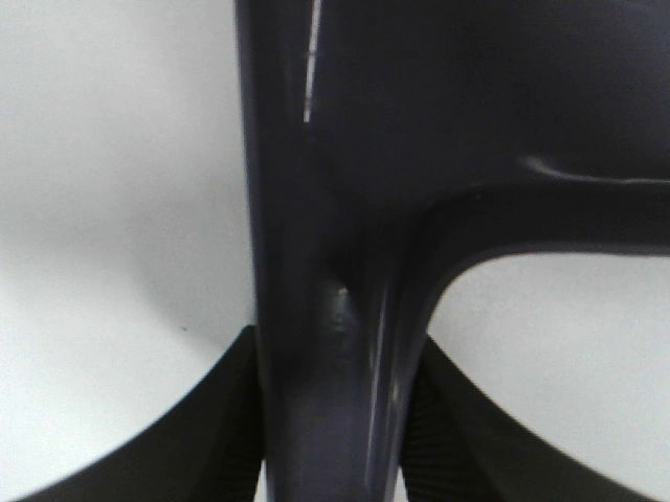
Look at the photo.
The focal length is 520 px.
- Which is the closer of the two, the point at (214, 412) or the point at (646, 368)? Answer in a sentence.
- When the point at (214, 412) and the point at (646, 368) are compared by distance to the camera, the closer is the point at (214, 412).
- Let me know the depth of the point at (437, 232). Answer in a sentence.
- Seen from the camera, the point at (437, 232) lies at a depth of 0.113 metres.
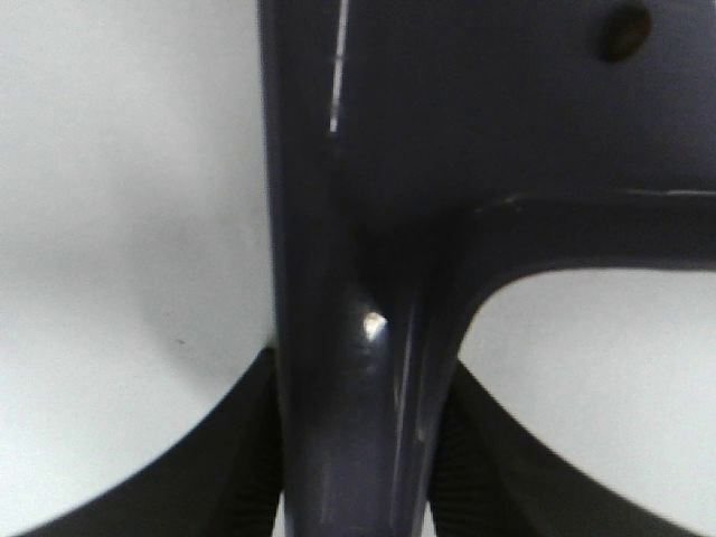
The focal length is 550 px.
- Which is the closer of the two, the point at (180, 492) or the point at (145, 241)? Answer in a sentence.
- When the point at (180, 492) and the point at (145, 241) are compared by distance to the camera, the closer is the point at (180, 492).
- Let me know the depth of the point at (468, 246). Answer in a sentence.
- Seen from the camera, the point at (468, 246) lies at a depth of 0.111 metres.
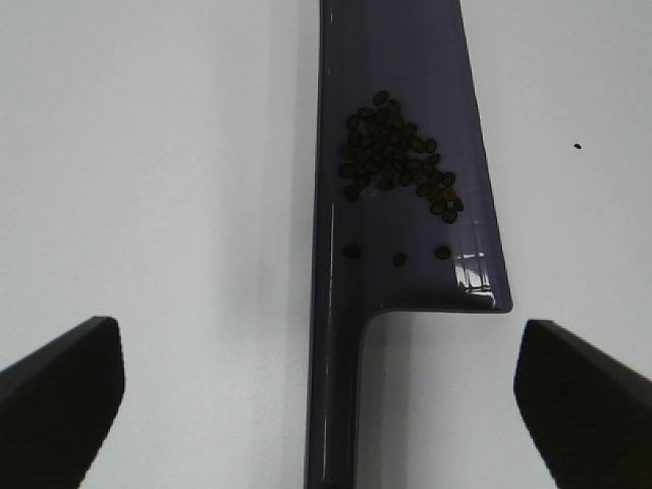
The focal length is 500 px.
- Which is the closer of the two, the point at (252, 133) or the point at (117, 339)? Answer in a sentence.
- When the point at (252, 133) and the point at (117, 339) are compared by distance to the camera, the closer is the point at (117, 339).
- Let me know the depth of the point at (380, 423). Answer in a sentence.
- Seen from the camera, the point at (380, 423) lies at a depth of 0.294 metres.
